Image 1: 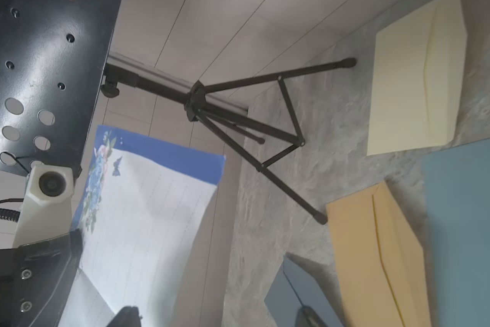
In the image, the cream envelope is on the right.
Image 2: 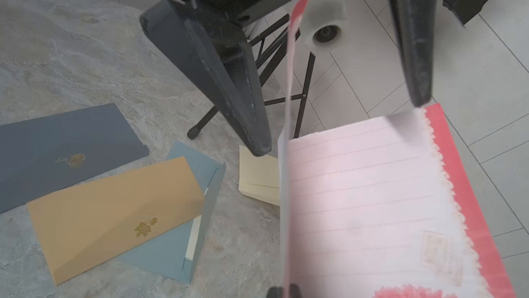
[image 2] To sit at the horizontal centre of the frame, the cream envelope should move right.
